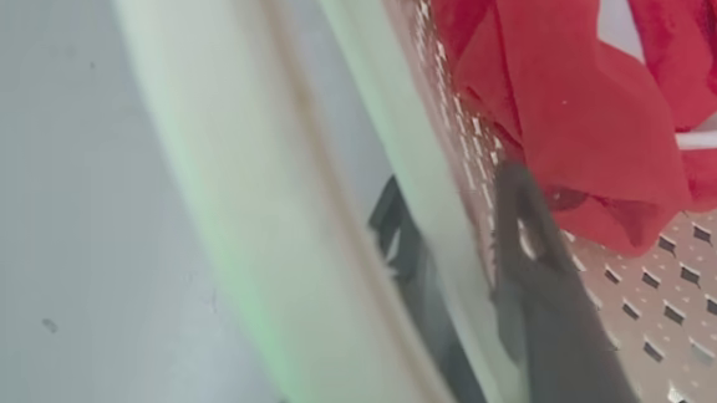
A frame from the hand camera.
point <39, 83> z distance from camera (mm) = 490
estimated depth of point <47, 213> (mm) = 525
point <90, 179> distance to camera (mm) = 513
